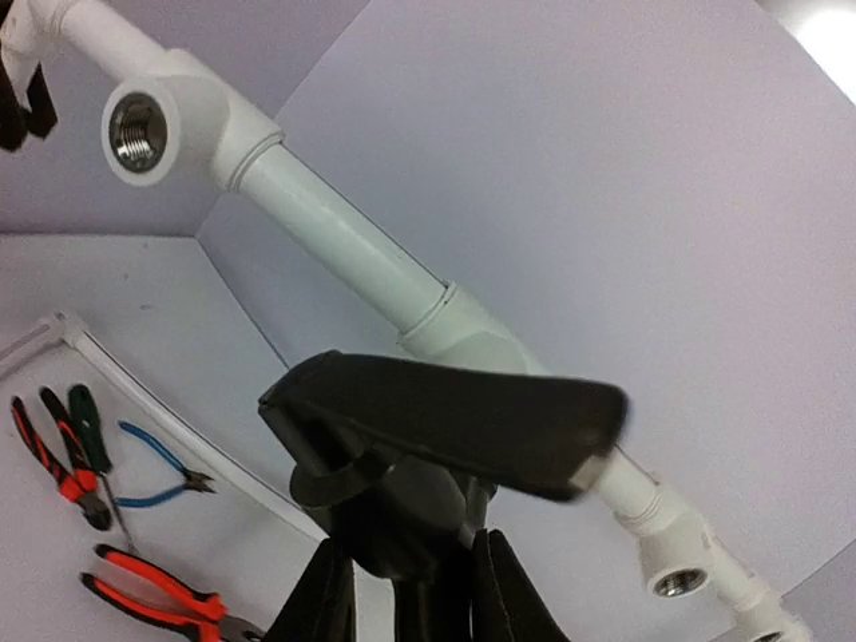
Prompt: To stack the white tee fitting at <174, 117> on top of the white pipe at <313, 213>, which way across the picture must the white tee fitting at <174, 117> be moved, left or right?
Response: right

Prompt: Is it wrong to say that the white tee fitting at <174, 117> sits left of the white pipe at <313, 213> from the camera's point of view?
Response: no

